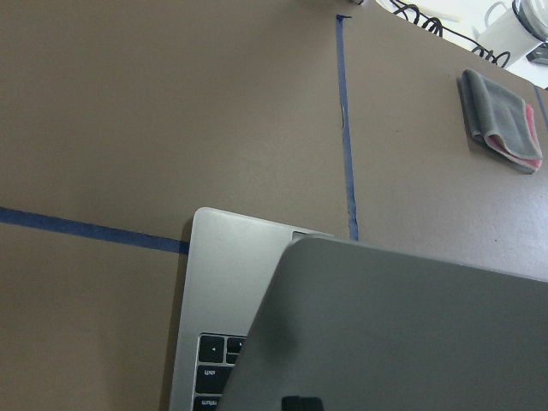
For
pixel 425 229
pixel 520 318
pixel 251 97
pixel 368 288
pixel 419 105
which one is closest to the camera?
pixel 368 288

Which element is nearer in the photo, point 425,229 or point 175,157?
point 175,157

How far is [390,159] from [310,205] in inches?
5.23

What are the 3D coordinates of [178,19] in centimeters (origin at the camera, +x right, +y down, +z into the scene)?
(-9.3, -18.4, 38.7)

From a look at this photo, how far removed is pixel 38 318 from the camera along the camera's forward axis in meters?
0.241

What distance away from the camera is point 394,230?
0.401 meters

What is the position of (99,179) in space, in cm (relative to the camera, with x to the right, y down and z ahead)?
(-12.8, -2.1, 29.1)

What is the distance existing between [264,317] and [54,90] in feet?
0.833

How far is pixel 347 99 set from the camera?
0.451 metres

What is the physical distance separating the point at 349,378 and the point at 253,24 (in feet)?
1.246

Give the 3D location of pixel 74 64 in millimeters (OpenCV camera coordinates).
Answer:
(-160, -115, 319)

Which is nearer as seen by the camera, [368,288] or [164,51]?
[368,288]

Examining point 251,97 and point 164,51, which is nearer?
point 164,51

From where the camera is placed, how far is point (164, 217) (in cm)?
30.1

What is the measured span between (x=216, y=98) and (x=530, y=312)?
0.294 m

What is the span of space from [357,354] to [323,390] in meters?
0.023

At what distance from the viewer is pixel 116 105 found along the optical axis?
321 mm

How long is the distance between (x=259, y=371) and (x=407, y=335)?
66mm

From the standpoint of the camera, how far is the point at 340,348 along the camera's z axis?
16.7 centimetres

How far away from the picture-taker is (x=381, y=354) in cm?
17.2

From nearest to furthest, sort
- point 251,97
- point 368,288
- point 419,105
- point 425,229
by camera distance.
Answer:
point 368,288 < point 251,97 < point 425,229 < point 419,105

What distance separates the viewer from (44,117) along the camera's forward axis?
0.956ft

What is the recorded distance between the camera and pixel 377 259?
0.522 ft
